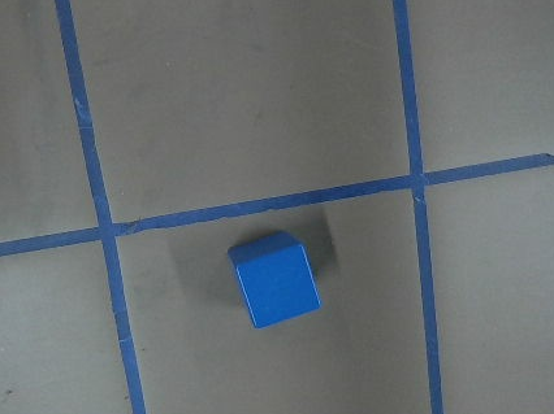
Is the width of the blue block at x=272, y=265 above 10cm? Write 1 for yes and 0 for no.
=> 0
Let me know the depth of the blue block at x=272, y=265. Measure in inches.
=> 16.0in
